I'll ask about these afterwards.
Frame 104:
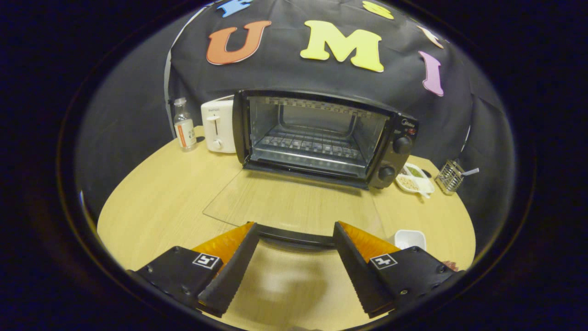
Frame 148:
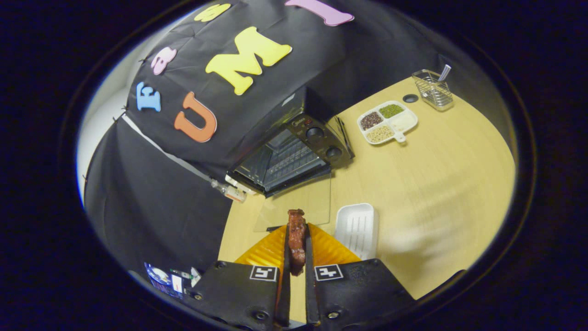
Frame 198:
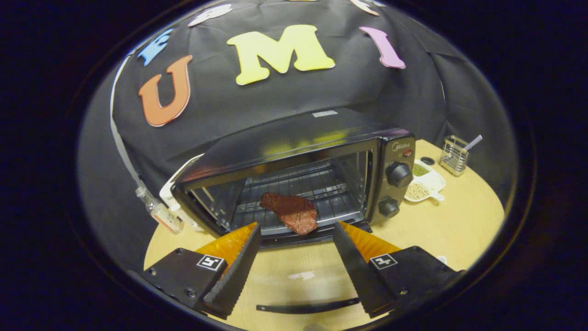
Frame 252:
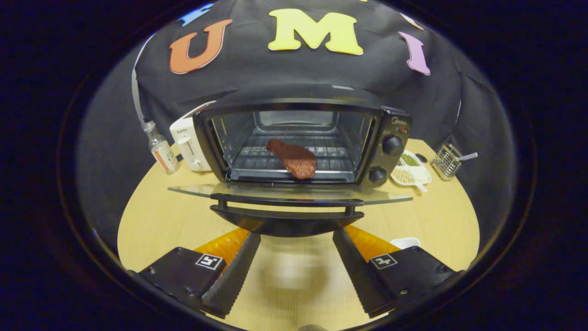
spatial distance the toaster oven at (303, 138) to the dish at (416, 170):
34.3cm
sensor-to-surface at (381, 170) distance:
23.3cm
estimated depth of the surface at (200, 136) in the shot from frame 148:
73.9cm
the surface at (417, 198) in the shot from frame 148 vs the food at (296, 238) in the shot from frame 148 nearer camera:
The food at (296, 238) in the shot from frame 148
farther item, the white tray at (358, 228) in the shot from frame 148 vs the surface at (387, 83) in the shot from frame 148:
The surface at (387, 83) in the shot from frame 148
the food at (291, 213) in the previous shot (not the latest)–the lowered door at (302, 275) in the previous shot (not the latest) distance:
13.0cm
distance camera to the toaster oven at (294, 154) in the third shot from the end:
50.3cm
